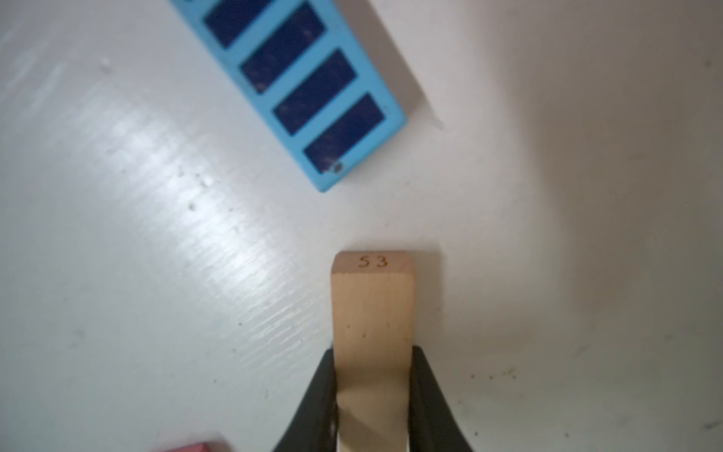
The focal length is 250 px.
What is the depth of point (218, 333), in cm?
9.6
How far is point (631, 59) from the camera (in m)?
0.077
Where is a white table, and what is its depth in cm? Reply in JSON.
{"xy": [117, 234], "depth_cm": 8.2}
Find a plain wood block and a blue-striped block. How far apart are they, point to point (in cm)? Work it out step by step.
Plain wood block: at (371, 305), depth: about 7.4 cm
Blue-striped block: at (309, 90), depth: about 6.0 cm
Gap in the image plane: about 5.4 cm
Depth gap = 7.4 - 6.0 = 1.4 cm
Total distance = sqrt(gap in the image plane^2 + depth gap^2) = sqrt(5.4^2 + 1.4^2) = 5.6 cm
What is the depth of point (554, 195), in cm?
8.7
